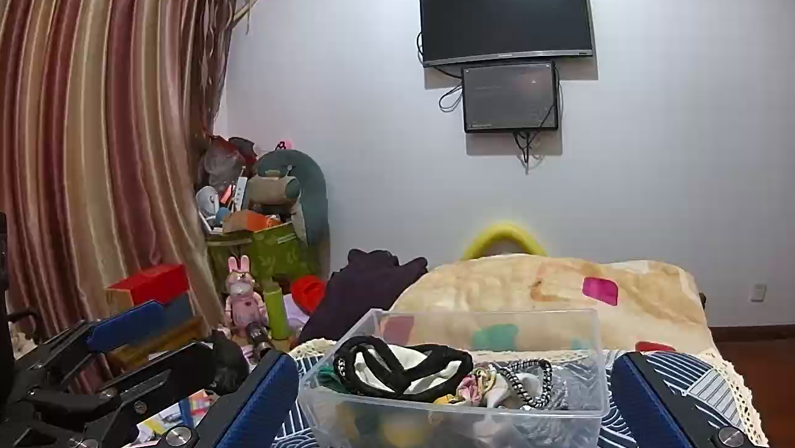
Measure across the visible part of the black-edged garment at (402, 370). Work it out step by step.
Real size ≈ 11.0 cm
Edge pixels: (332, 361), (464, 378)
Apparent size = √((464 − 332)² + (378 − 361)²) = 133 px
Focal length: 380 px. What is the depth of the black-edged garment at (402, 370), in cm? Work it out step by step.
Depth = focal length × real size ÷ apparent size = 380 × 11.0 ÷ 133 = 31.4 cm
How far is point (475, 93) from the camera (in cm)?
149.6
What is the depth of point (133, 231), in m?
1.356
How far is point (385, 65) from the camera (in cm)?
163.7
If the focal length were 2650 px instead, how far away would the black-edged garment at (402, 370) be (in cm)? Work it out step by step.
Depth = focal length × real size ÷ apparent size = 2650 × 11.0 ÷ 133 = 219.2 cm
